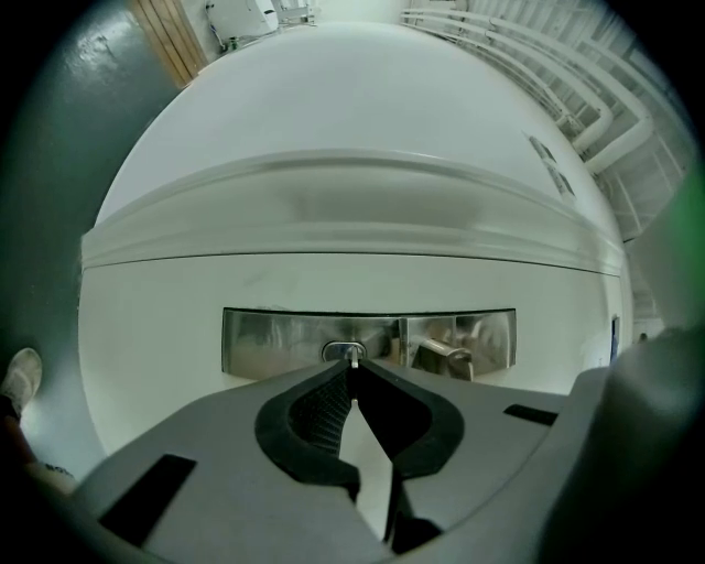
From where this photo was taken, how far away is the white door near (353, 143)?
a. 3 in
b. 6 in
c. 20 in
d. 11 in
b
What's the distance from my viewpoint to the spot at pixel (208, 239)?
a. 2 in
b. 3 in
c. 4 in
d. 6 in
d
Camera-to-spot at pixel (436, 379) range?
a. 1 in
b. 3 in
b
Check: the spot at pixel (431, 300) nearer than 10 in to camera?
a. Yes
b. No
a
